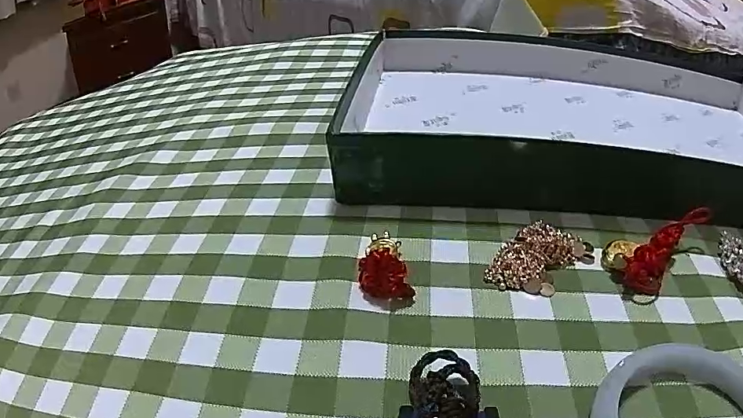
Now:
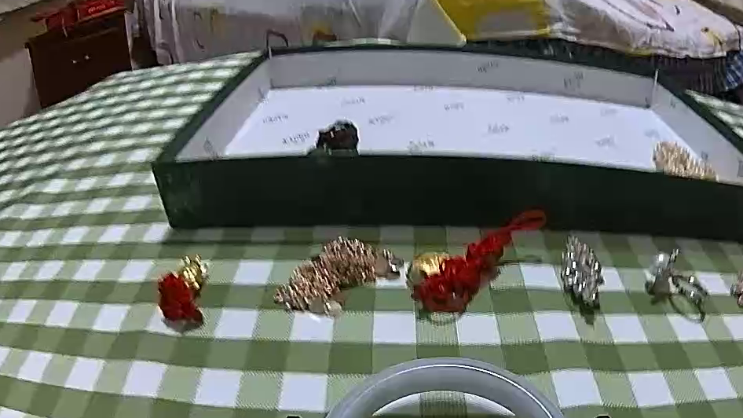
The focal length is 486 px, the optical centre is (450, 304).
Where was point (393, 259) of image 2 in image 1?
[585, 244]
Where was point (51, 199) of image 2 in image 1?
[162, 170]
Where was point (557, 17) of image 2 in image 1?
[626, 14]
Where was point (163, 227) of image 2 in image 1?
[326, 201]
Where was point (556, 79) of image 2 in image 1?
[657, 79]
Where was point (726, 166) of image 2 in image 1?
out of view
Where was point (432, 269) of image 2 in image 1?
[628, 255]
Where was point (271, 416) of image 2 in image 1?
[521, 392]
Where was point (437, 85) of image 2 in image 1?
[549, 77]
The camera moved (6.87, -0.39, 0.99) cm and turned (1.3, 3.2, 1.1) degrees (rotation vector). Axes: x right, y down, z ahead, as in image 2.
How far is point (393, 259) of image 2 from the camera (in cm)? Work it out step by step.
Same point in image 1: (585, 244)
Lens distortion: small
Corrected for the turn = (585, 244) rotated by (-1.3, -3.2, -1.1) degrees = (555, 254)
Shift in x = 555 − 393 = 162 px
Pixels from centre = 555 − 450 = 105 px
Depth = (focal length × move right − pixels from centre × move ahead) ÷ shift = (486 × 6.87 − 105 × 0.99) ÷ 162 = (3338.82 − 103.95) ÷ 162 = 3234.87 ÷ 162 = 20.0 cm
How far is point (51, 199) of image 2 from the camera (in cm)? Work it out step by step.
Same point in image 1: (162, 170)
Lens distortion: too large to triangulate
Depth by eye ≈ 22.5 cm
